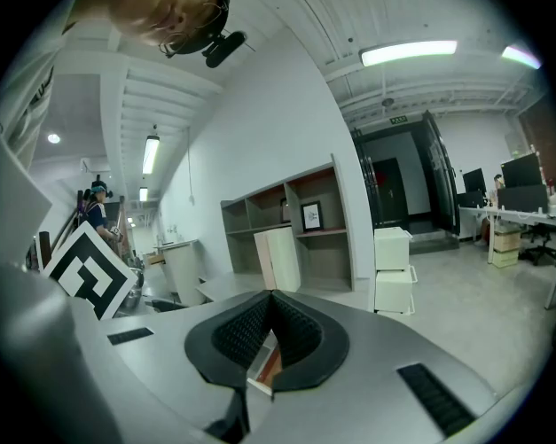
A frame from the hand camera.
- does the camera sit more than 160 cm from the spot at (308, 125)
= no
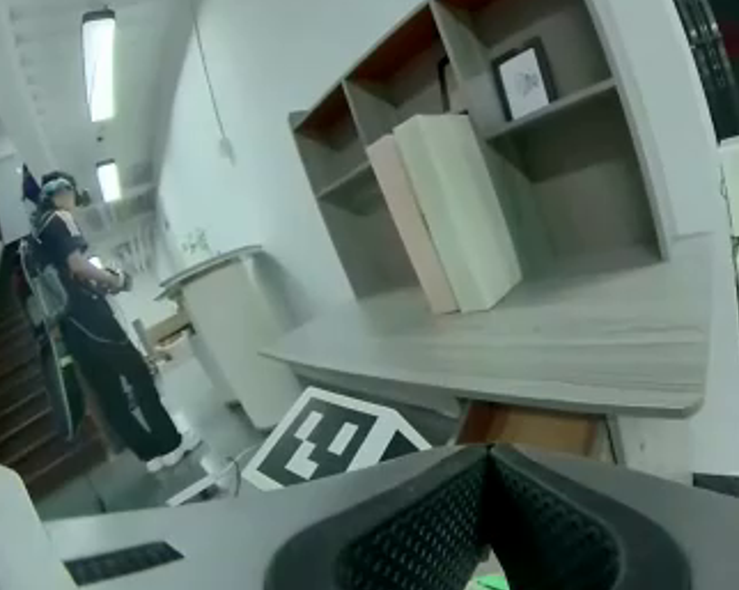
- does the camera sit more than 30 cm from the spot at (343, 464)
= no
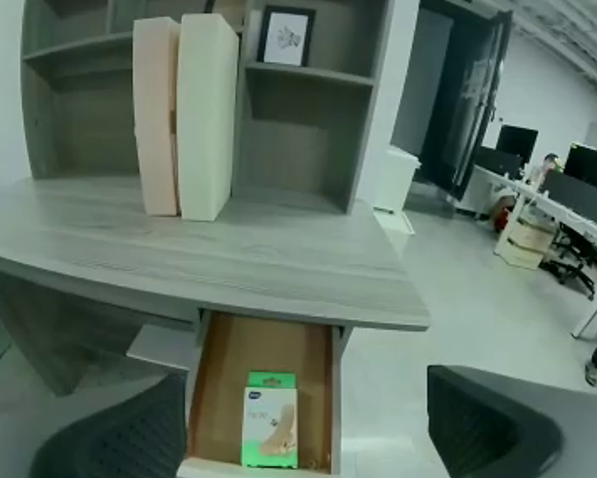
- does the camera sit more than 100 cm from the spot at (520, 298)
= yes
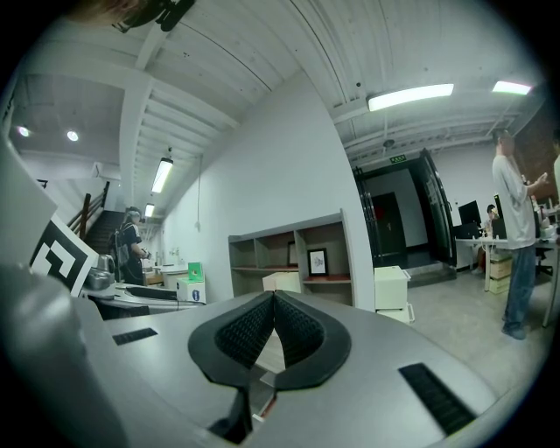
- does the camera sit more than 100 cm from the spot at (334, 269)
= no
